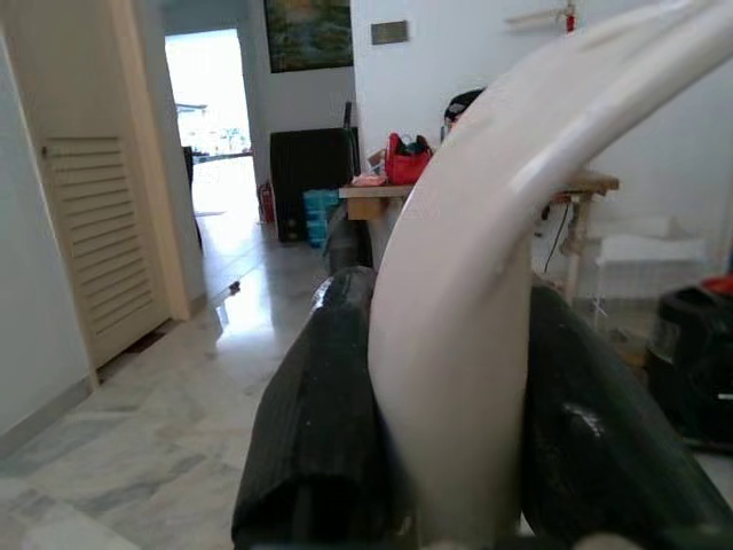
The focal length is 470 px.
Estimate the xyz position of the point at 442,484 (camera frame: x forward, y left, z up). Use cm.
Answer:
(6.0, -1.0, -2.8)

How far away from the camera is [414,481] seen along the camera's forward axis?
61mm

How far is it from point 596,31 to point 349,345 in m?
0.061

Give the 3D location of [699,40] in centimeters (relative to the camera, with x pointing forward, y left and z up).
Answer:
(6.5, -4.6, 3.1)

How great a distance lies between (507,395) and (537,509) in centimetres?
1.5

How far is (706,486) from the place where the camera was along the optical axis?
6.2 centimetres

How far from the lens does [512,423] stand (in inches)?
2.36

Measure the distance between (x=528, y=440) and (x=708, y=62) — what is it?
5.9cm

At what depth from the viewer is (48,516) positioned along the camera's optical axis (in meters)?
1.045

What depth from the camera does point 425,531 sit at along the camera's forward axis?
6.3cm

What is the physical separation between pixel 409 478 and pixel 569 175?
4.7 centimetres

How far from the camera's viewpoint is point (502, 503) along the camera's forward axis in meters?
0.063

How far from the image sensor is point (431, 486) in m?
0.061

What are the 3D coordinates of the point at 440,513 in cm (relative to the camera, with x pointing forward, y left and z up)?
(6.2, -1.0, -3.3)

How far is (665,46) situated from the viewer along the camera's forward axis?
0.065 metres

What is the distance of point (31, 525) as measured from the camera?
1.025m
